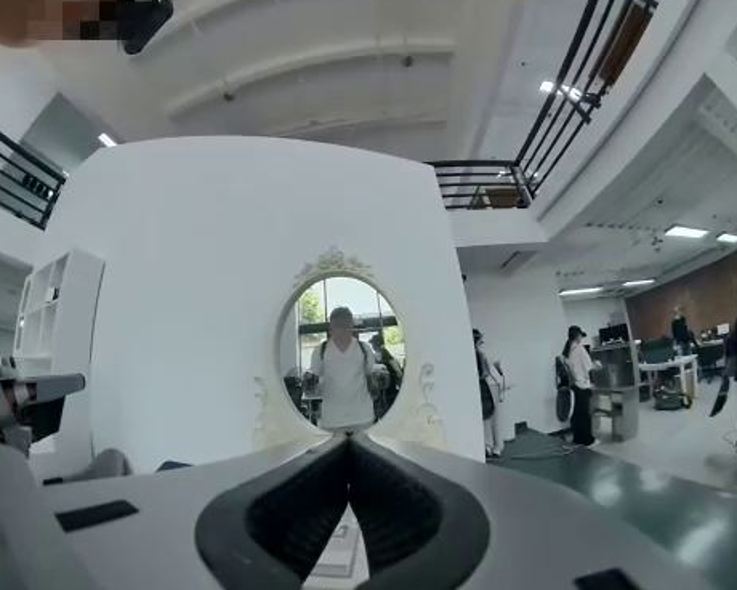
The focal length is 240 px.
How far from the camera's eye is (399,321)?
2.698 ft

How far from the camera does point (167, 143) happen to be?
4.065 feet

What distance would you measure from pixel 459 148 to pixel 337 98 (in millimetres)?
2667

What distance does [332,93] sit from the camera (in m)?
3.884

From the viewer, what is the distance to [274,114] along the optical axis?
4.044 m

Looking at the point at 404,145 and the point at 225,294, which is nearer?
the point at 225,294

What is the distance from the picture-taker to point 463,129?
166.64 inches

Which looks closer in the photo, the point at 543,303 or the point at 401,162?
the point at 401,162

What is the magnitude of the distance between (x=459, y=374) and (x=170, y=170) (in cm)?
187.7

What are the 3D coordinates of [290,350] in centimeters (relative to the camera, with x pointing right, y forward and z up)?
(-28.5, 84.2, -20.2)

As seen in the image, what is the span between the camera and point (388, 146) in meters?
5.144

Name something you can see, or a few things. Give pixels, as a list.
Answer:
- mirror (340, 353)

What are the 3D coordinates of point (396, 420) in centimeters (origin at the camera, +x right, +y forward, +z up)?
(9.6, 72.2, -40.5)

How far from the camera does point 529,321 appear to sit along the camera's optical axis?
12.041ft

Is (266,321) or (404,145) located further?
(404,145)

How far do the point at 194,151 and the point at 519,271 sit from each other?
457.8cm

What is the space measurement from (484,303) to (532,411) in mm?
1931

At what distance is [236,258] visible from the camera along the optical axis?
3.056ft
